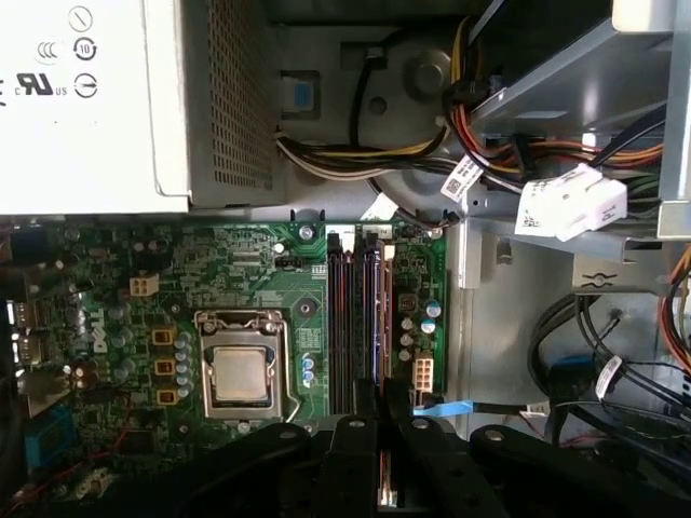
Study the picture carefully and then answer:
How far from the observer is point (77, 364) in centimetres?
25.0

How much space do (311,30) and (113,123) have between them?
17.3cm

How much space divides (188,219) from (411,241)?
0.416ft

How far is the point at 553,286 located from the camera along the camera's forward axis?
0.860ft

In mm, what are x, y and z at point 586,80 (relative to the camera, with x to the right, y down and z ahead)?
(72, -55, 126)

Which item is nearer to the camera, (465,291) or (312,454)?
(312,454)

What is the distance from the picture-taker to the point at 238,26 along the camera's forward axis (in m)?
0.143

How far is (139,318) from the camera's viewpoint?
0.809 feet

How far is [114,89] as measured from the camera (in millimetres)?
92

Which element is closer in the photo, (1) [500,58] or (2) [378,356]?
(1) [500,58]

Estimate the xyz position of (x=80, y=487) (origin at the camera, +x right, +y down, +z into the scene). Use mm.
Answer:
(-165, 139, 261)

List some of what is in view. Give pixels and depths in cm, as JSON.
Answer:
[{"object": "processor socket", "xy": [241, 371], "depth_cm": 24.6}]

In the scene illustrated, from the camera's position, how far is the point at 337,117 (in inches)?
9.42

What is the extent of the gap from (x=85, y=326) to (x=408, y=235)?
0.638 ft

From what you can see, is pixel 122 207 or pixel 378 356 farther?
pixel 378 356

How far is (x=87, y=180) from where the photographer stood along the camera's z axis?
0.095m

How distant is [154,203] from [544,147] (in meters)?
0.211

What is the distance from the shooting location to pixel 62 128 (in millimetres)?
93
